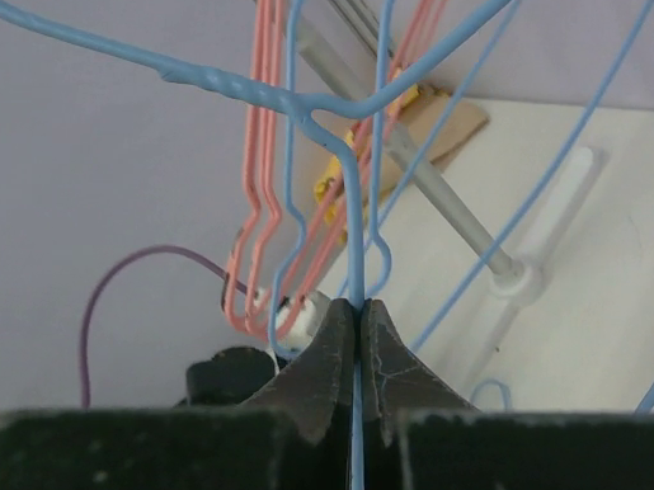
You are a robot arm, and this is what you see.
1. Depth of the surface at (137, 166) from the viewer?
I'd say 29.7 in.
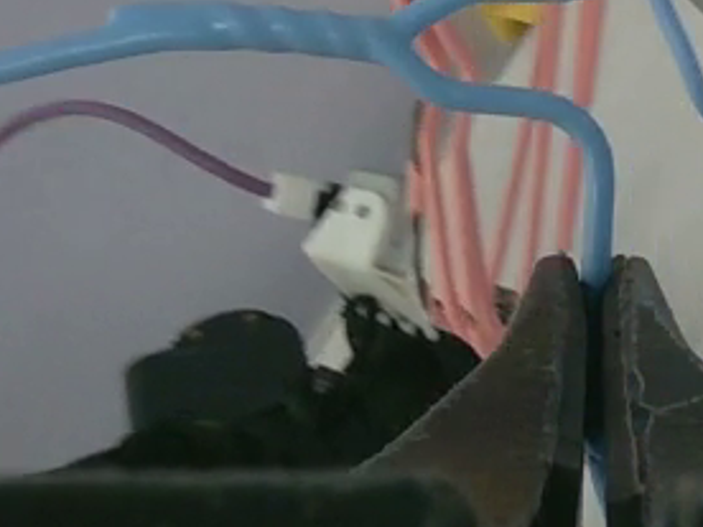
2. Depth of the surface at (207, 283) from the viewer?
I'd say 35.6 in.
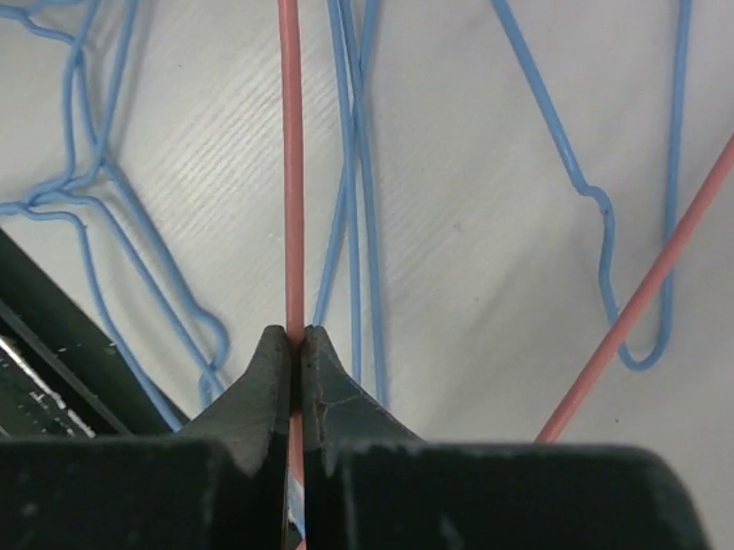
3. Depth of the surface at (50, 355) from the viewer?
I'd say 10.5 in.
